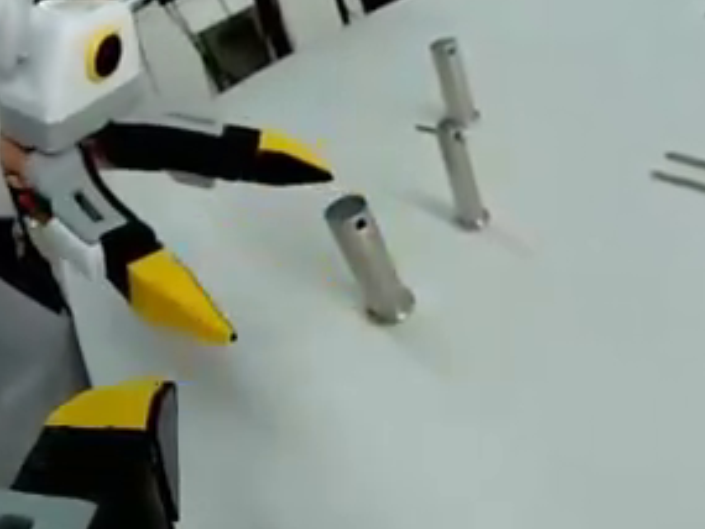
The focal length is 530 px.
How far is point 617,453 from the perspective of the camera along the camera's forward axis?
0.538 feet

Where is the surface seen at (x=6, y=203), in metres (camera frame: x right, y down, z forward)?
(-0.198, -0.023, 0.250)

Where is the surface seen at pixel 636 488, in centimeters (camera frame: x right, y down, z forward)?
(9.3, 8.3, 15.1)

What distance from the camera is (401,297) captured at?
251 mm

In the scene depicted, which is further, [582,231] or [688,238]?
[582,231]

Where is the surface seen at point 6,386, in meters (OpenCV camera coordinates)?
(-0.206, 0.083, 0.256)

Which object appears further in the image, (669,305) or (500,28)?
(500,28)

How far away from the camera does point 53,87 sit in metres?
0.201

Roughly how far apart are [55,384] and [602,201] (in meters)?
0.349

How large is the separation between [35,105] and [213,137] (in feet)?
0.356

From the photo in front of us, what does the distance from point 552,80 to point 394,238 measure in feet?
0.675

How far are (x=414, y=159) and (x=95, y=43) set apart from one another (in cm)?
22.7

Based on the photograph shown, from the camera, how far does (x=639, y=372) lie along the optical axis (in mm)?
183

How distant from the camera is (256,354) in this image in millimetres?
269

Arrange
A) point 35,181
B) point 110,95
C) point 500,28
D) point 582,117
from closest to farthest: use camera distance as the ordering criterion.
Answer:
point 35,181
point 110,95
point 582,117
point 500,28

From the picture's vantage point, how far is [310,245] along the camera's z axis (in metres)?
0.324

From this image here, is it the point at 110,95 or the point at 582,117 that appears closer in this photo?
the point at 110,95

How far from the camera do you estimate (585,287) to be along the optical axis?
22.4 centimetres

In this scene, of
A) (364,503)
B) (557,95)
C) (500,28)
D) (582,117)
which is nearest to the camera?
(364,503)

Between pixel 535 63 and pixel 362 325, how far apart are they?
0.302m

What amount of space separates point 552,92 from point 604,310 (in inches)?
8.76

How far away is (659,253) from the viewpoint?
22.0cm

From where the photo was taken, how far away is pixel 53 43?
0.194 metres
